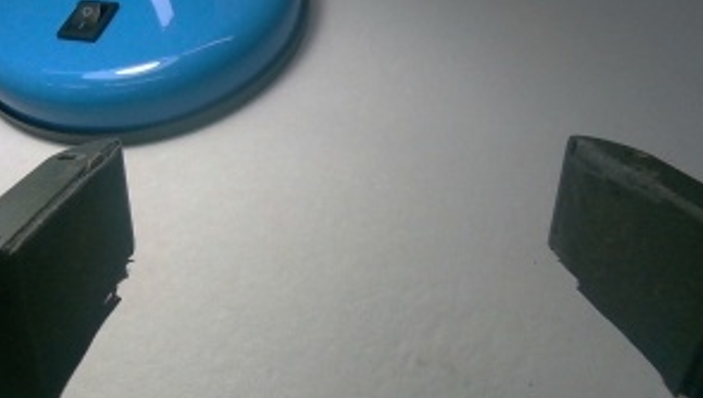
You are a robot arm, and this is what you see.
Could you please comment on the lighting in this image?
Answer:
Dim and uneven, darker toward the edges
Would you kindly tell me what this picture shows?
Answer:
Two dark gripper fingers are open above a pale surface, with a shiny blue rounded object bearing a black switch at the upper left.
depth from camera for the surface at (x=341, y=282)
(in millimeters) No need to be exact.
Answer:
157 millimetres
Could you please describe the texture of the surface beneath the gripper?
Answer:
Slightly bumpy and matte
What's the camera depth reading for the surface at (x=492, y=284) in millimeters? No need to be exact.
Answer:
157 millimetres
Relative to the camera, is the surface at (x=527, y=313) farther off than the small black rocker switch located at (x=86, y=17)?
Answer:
no
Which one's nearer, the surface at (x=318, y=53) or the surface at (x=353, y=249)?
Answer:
the surface at (x=353, y=249)
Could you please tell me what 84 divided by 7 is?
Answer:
84 divided by 7 is 12.
